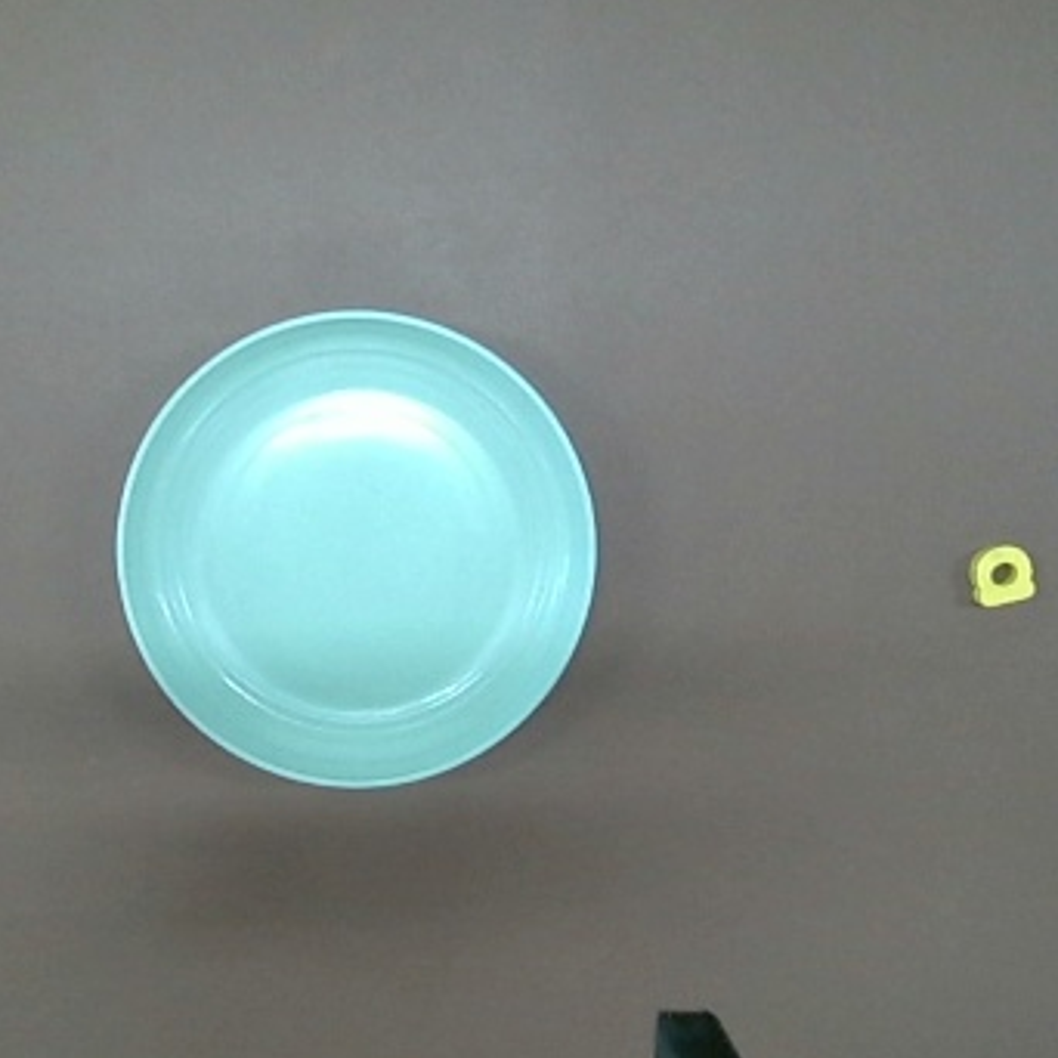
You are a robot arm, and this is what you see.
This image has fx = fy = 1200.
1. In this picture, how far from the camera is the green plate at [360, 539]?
51.5cm
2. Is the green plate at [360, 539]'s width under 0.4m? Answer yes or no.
Yes
